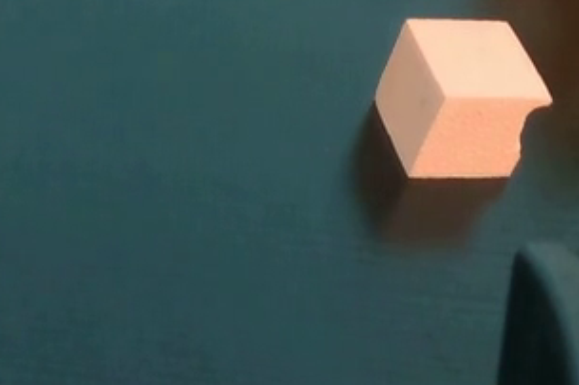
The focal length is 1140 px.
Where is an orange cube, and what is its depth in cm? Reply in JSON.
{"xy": [462, 97], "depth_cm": 34.7}
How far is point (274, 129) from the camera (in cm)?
37.5
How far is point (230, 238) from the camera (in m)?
0.336
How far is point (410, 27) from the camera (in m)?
0.369
